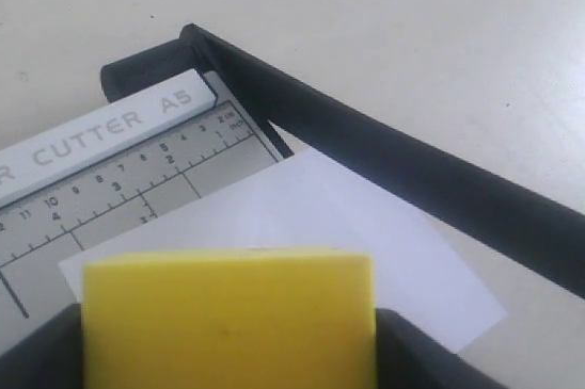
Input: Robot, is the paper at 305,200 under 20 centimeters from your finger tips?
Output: Yes
